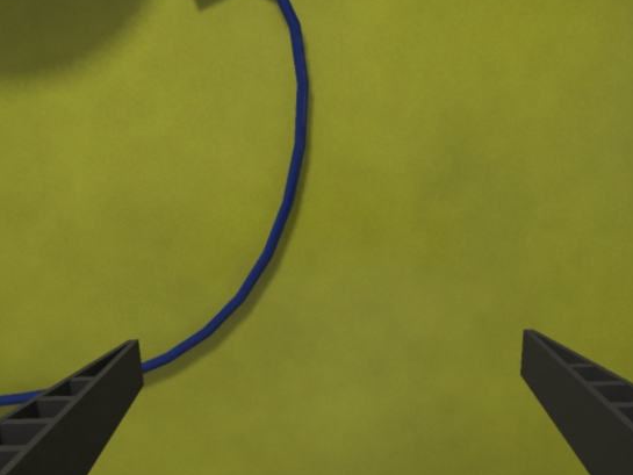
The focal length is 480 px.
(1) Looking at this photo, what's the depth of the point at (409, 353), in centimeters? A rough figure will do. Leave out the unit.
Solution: 17
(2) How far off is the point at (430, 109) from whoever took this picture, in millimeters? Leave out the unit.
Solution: 154
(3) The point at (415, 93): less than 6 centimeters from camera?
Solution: No
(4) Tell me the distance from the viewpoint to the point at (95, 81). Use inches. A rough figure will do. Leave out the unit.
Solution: 6
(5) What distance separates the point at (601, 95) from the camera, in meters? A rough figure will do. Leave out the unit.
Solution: 0.15
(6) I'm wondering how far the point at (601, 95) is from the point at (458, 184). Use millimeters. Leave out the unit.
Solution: 54
